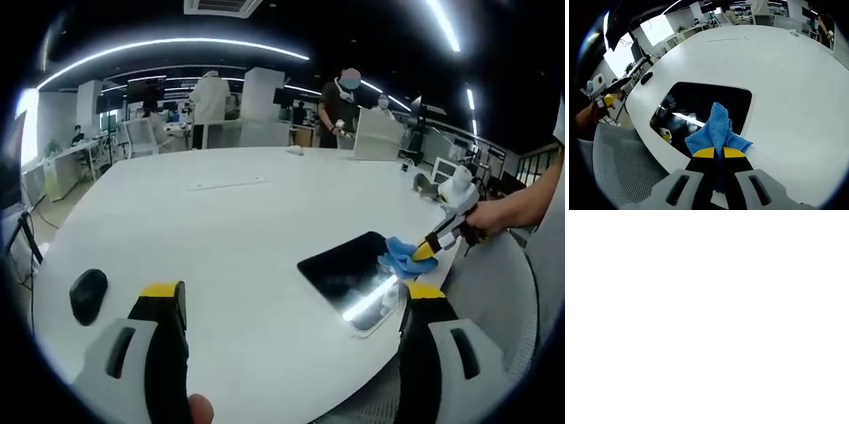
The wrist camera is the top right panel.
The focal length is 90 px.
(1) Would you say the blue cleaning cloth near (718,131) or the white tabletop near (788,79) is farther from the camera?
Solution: I think the white tabletop.
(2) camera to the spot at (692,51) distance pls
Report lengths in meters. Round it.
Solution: 0.44 meters or so.
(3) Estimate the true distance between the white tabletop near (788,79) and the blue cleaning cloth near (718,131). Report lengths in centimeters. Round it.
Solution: Roughly 21 centimeters.
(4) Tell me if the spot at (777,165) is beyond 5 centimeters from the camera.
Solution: Yes
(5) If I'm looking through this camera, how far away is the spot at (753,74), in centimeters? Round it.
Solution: The spot at (753,74) sits about 20 centimeters away.
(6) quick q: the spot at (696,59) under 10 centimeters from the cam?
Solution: No
